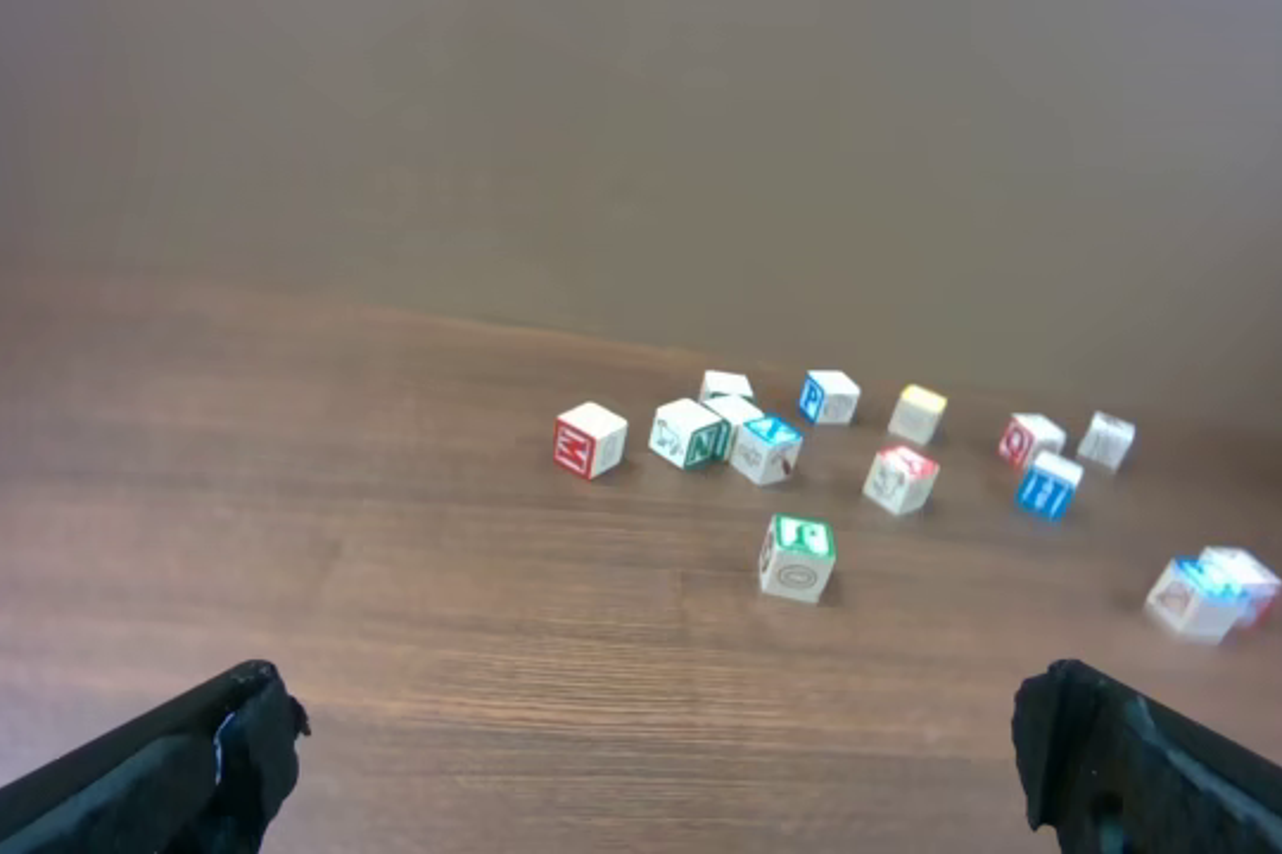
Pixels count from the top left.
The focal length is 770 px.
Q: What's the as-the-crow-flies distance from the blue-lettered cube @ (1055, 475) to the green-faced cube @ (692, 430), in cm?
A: 24 centimeters
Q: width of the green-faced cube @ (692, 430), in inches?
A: 2 inches
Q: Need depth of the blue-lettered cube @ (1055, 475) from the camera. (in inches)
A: 20 inches
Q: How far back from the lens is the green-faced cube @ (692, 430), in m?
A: 0.46 meters
